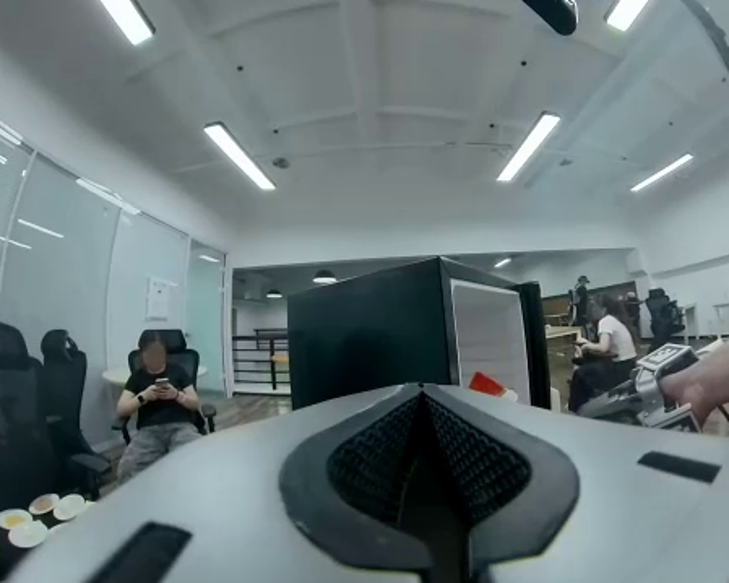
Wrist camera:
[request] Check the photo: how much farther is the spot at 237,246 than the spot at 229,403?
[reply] My estimate is 0.66 metres.
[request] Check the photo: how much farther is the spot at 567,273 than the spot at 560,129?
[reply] My estimate is 1.62 metres.
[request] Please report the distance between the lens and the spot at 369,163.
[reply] 3.72 metres.
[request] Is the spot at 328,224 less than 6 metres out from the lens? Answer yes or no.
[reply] Yes.
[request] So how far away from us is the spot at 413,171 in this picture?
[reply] Roughly 3.85 metres from the viewpoint.
